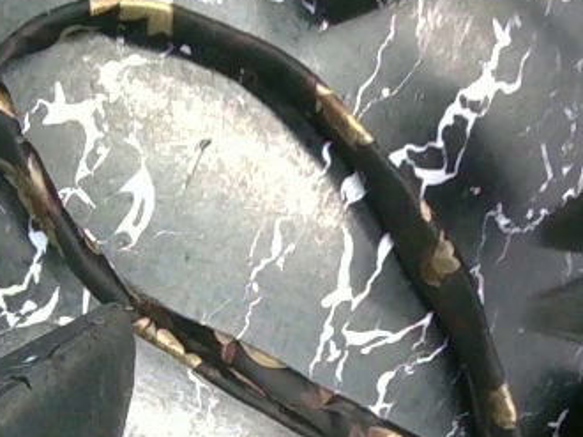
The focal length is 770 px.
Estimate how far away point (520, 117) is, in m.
0.347
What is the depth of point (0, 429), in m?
0.095
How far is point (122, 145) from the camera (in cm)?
26.8
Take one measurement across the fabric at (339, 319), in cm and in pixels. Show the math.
True span: about 10.2 cm
Opposite edges: (254, 406), (435, 224)
Span in pixels = sqrt((435 - 254)^2 + (406 - 224)^2) = 257 px
